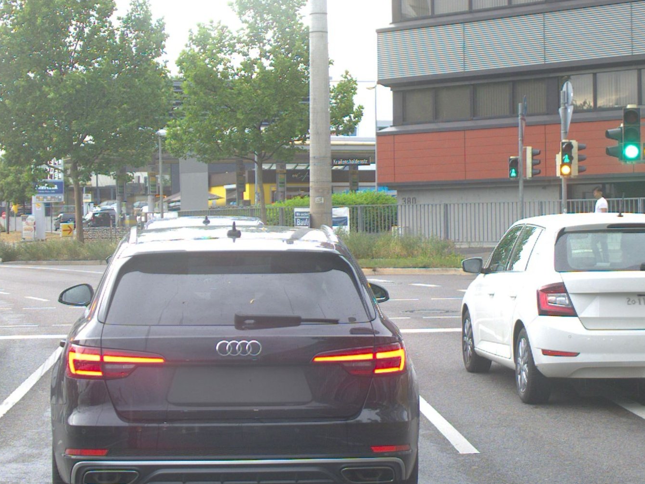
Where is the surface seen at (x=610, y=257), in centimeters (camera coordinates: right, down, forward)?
(213, 12, 1232)

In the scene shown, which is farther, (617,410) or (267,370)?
(617,410)

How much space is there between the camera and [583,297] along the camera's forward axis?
1219 centimetres

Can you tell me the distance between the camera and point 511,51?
60453 millimetres

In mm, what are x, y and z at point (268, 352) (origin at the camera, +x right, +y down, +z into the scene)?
(-237, 485, 7286)

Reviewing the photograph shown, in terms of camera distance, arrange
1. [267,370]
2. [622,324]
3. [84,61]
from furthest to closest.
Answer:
[84,61] → [622,324] → [267,370]

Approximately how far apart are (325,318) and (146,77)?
49968mm

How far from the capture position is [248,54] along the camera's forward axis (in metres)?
50.2

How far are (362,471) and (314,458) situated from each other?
22cm

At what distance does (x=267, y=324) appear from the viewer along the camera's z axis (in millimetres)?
7294

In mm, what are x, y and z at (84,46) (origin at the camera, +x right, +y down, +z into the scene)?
(-8190, -6683, 56576)

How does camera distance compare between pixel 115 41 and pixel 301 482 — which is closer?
pixel 301 482

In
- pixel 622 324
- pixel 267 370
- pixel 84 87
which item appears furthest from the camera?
pixel 84 87

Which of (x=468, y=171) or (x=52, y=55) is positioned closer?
(x=52, y=55)

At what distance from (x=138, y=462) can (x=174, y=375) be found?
41 centimetres

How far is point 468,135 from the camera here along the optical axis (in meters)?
61.7

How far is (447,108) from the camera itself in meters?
63.3

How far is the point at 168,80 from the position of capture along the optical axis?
5530cm

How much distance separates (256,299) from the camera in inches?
288

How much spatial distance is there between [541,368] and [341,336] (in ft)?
17.8

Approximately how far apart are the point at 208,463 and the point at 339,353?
2.46 ft

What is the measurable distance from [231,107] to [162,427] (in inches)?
1624

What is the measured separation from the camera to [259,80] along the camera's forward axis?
48486 millimetres
